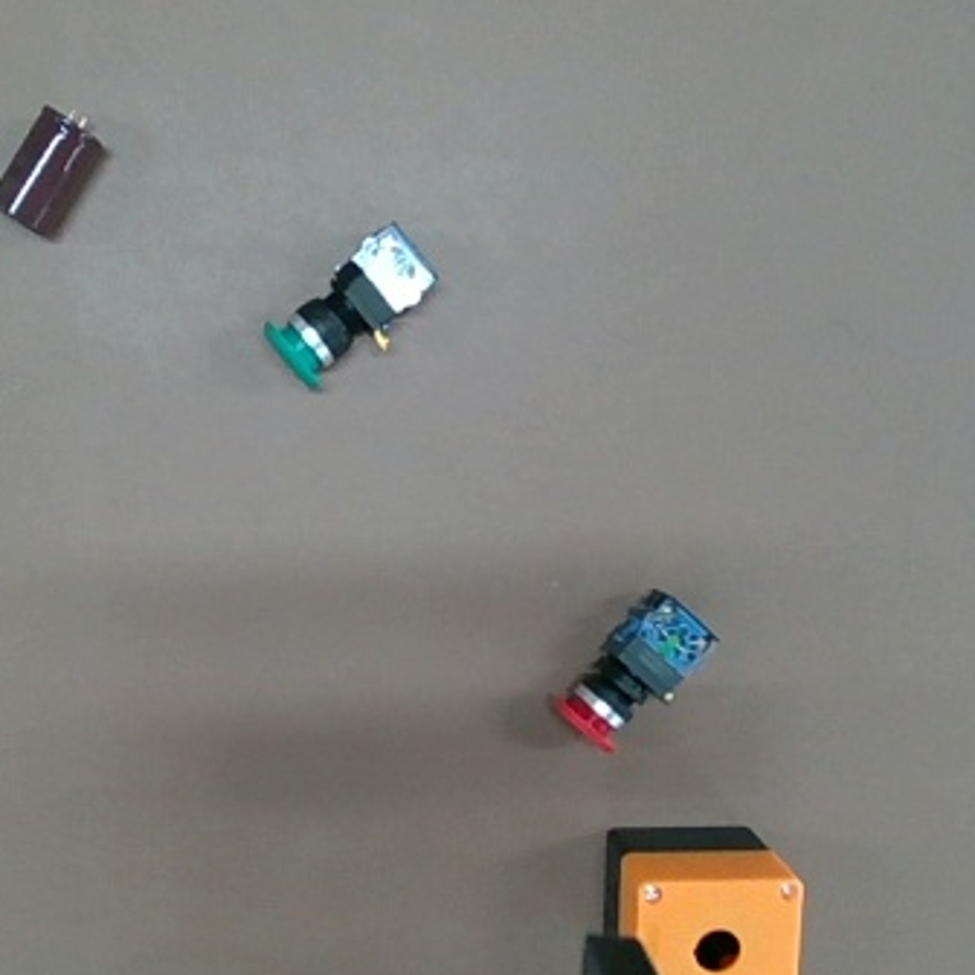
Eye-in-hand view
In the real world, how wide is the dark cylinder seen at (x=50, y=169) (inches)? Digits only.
1.3
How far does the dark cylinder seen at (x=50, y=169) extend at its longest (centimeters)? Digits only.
5.3
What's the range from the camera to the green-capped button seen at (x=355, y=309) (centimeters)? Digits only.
51.3
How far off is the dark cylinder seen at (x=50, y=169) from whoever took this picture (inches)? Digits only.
19.8
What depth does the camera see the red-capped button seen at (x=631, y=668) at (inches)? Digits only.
21.3
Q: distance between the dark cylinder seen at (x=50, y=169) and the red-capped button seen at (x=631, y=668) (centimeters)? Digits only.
35.5
